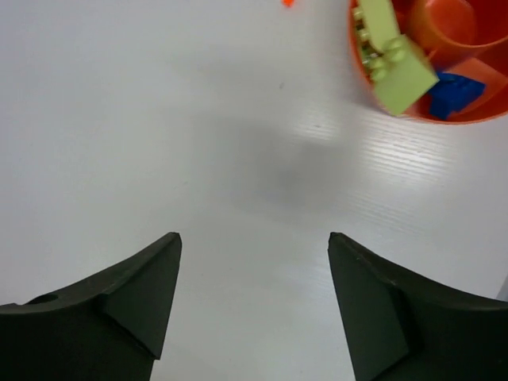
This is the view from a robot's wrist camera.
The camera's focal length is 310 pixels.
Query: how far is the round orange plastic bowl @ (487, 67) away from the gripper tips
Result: I estimate 0.249 meters.
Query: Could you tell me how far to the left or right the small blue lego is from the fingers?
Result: For the small blue lego: 0.153 meters to the right.
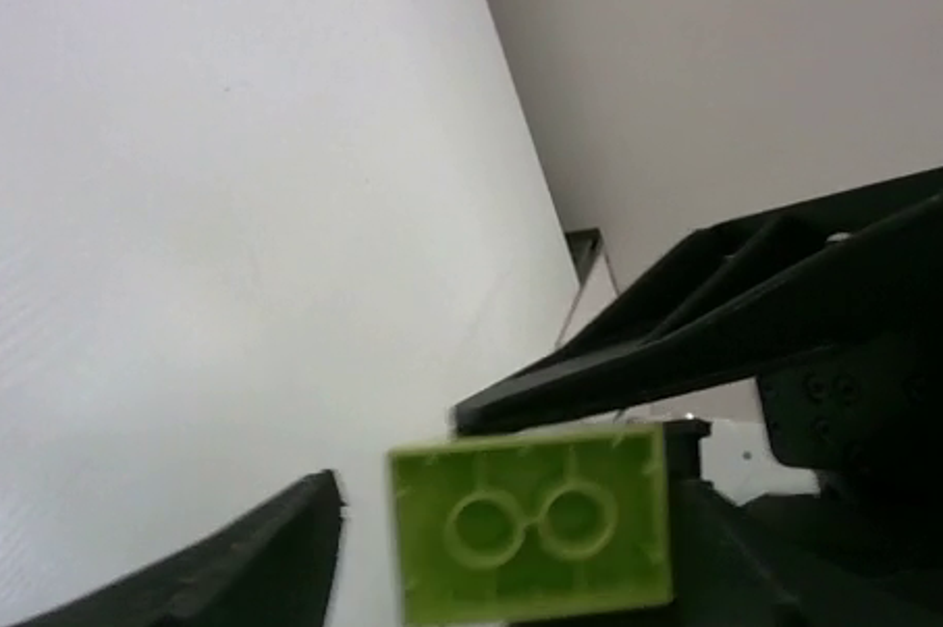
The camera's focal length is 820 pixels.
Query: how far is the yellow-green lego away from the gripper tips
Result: I estimate 0.010 meters.
